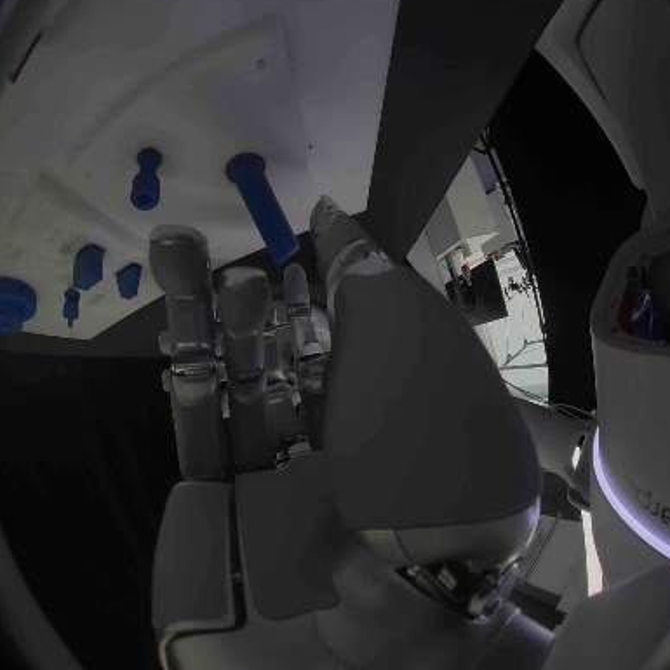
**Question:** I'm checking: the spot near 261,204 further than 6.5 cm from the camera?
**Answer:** Yes.

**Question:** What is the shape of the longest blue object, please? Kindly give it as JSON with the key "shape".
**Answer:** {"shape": "cylinder"}

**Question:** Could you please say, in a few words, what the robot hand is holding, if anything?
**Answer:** It appears to hold nothing

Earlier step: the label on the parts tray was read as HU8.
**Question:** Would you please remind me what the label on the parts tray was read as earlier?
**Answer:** HU8

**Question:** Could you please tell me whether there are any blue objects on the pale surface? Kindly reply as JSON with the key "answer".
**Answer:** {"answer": "yes"}

